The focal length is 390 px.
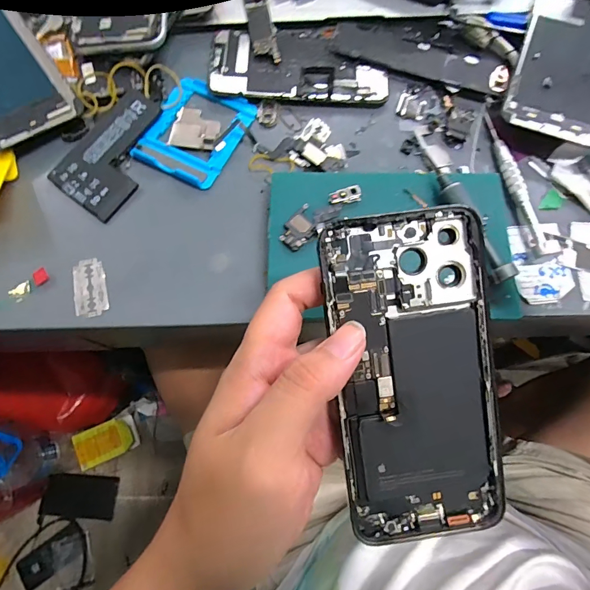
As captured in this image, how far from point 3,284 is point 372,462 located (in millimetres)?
267

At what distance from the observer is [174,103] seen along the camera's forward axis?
30.8 centimetres

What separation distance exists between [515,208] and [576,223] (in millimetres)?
45

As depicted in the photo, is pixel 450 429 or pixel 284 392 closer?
pixel 284 392

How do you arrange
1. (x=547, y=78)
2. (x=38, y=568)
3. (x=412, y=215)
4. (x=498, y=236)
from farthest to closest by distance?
(x=38, y=568) → (x=547, y=78) → (x=498, y=236) → (x=412, y=215)

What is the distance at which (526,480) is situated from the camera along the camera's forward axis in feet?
1.57

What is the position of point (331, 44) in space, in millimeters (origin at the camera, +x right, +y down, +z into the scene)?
(31, -209, 320)

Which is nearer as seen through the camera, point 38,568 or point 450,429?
point 450,429

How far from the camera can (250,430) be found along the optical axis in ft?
0.49

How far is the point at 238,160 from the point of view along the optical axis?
29.7cm

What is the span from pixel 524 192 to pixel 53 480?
1054mm

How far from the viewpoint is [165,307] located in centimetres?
26.5

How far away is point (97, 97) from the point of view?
0.985 feet

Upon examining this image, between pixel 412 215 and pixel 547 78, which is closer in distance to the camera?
pixel 412 215

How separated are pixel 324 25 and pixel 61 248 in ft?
0.93

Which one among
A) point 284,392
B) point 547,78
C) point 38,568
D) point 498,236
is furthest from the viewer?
point 38,568

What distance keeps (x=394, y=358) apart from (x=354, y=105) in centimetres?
22.2

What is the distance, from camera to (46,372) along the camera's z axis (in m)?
0.78

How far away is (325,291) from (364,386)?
50 mm

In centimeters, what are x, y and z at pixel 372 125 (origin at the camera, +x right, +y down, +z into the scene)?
(6.2, -13.6, 30.9)

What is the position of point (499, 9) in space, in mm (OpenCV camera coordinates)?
(180, -251, 335)

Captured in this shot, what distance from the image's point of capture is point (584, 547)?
409 millimetres

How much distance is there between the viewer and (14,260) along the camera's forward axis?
274mm
